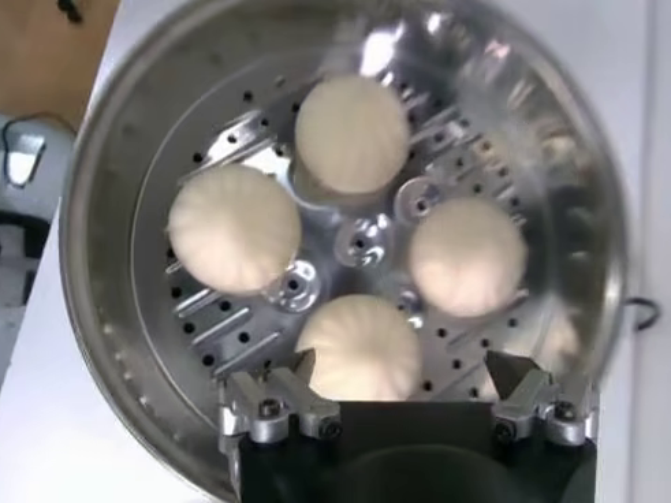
**Is point x=119, y=443 less than 0.3 m from the camera?**
No.

**Is point x=395, y=167 less than 0.5 m from the camera?**
Yes.

**Is the baozi located at x=469, y=257 less than 0.11 m from the camera?**
No.

**Is the tray located at x=365, y=245 less than 0.2 m from the camera?**
No.

**Is point x=261, y=343 less than 0.17 m from the camera?**
No.

